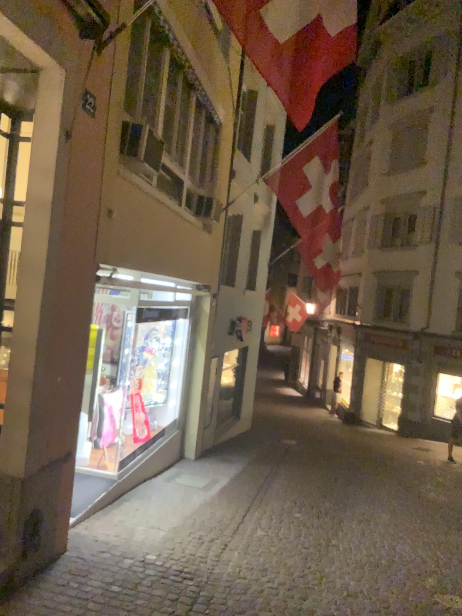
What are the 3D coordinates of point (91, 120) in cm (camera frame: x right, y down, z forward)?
(-104, -135, 386)

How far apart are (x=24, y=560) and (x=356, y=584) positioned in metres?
2.57

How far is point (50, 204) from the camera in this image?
3.49 m

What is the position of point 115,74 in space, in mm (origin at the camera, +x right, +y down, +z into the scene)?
(-930, -1840, 4191)

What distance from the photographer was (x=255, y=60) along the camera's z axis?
3639mm

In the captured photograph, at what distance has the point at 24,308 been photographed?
11.7 feet

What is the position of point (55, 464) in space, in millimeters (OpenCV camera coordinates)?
(-1314, 1226, 3881)

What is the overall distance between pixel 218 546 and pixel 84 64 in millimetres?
4111

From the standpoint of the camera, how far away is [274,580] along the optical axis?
4109mm

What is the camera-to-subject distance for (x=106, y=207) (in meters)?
4.48

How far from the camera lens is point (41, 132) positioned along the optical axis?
3.55 m

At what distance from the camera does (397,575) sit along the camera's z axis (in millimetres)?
4426

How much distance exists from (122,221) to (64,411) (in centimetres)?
179

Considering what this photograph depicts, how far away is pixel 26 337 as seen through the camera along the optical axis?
11.7ft

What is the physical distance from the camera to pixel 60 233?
361 cm
